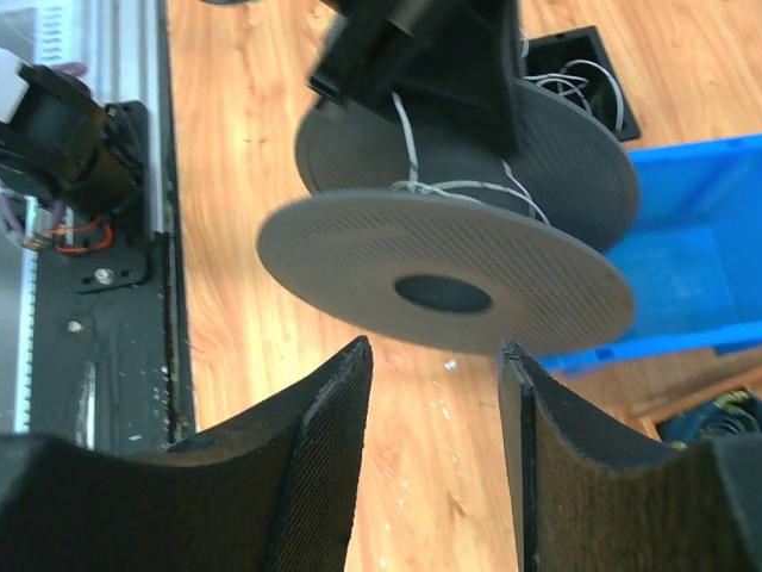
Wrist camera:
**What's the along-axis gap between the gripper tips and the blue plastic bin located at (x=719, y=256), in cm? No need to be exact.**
It's 24 cm.

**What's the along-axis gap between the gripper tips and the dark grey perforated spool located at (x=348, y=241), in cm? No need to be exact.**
It's 8 cm.

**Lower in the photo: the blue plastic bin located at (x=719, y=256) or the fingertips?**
The fingertips are lower in the photo.

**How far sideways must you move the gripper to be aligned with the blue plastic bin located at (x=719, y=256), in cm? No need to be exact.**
About 25 cm right.

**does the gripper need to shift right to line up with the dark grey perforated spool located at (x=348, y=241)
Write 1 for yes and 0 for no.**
0

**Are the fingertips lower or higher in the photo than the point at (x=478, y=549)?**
The fingertips are higher in the photo.

